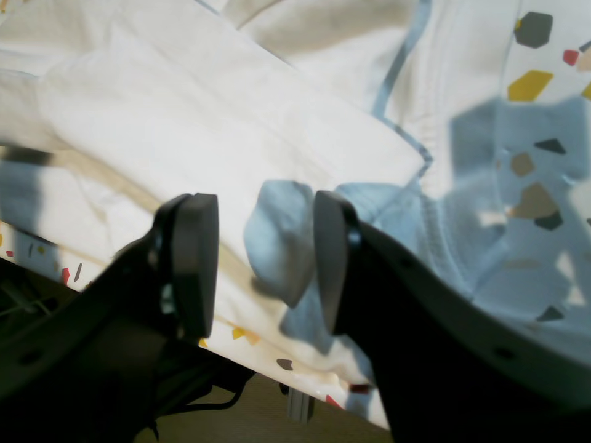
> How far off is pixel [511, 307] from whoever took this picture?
About 0.173 m
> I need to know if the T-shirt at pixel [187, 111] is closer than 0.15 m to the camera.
Nope
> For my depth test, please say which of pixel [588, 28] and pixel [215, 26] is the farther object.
Pixel [215, 26]
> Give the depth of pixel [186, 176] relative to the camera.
About 0.196 m
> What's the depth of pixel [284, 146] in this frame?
About 0.197 m
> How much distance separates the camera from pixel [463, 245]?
About 0.177 m
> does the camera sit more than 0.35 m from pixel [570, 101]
Nope
